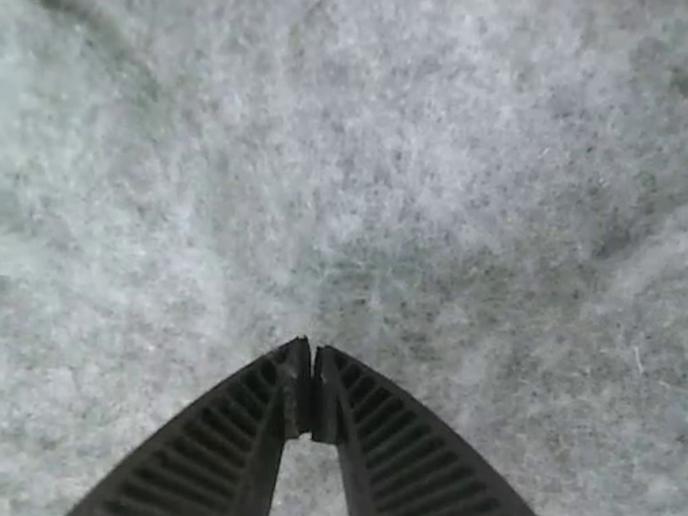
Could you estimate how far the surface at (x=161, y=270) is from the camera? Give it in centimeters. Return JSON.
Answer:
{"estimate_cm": 12.2}
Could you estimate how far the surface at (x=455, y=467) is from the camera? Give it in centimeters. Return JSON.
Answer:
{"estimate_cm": 9.0}
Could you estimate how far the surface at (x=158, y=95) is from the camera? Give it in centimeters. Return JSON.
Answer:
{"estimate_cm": 11.4}
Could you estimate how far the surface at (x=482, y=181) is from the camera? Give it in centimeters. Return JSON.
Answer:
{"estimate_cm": 12.1}
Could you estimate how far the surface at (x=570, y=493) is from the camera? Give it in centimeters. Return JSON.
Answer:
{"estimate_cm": 13.8}
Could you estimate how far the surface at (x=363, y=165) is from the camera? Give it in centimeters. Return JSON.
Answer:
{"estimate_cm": 11.9}
